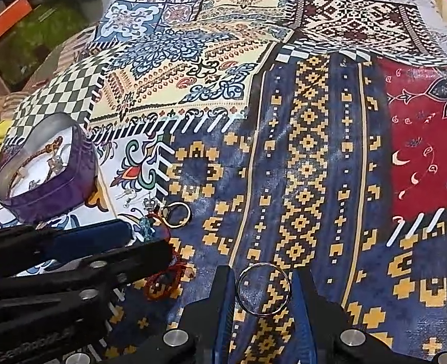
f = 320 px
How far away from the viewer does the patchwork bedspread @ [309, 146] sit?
19.8cm

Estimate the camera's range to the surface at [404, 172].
15.0cm

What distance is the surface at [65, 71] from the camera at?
36.7cm

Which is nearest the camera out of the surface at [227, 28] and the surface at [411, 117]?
The surface at [411, 117]

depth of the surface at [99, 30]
56.0cm

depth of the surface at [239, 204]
20.4cm

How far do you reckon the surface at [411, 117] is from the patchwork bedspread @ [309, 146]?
7.0cm

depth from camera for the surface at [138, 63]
29.5cm

